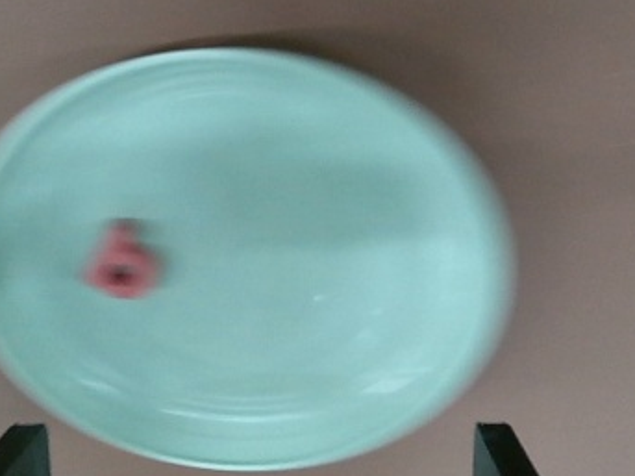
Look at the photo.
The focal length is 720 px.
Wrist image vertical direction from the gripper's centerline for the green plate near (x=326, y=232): Up
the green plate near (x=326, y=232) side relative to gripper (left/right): Right
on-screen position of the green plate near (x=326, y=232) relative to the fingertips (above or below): Above
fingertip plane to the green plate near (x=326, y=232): 4.4 inches
